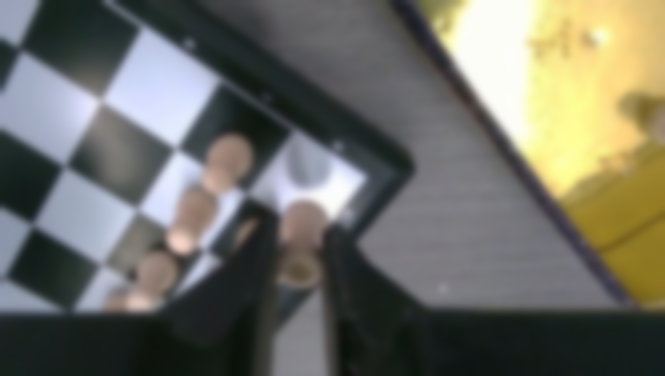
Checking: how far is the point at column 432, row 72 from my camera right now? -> about 190 mm
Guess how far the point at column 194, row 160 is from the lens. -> about 185 mm
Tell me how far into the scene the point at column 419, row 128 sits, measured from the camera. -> about 199 mm
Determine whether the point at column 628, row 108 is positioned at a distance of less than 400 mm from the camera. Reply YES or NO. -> YES
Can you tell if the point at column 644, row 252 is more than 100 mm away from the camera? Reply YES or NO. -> YES
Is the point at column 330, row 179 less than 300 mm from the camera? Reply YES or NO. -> YES
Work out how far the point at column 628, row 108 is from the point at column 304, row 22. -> about 126 mm
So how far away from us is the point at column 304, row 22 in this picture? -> about 181 mm
